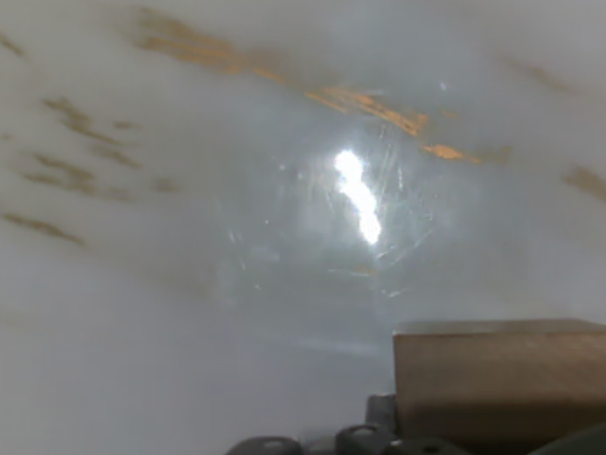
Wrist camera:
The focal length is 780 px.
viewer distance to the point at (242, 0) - 26.7cm.
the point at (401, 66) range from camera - 25.9cm.
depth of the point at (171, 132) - 26.5cm.
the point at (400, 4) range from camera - 26.1cm.
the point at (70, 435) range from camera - 25.9cm.
